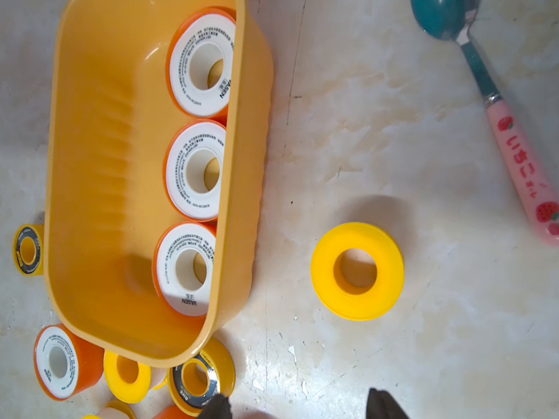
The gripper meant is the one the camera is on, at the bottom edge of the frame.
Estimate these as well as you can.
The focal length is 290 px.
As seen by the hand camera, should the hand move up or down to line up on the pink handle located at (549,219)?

up

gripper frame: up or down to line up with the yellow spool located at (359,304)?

down

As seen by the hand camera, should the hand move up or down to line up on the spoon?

up

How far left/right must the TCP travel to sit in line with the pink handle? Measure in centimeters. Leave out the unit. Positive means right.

+13.4

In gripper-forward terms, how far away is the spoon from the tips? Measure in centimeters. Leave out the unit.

15.0

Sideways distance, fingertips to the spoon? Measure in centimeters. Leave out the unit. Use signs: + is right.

+8.5

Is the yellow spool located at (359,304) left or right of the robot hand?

right

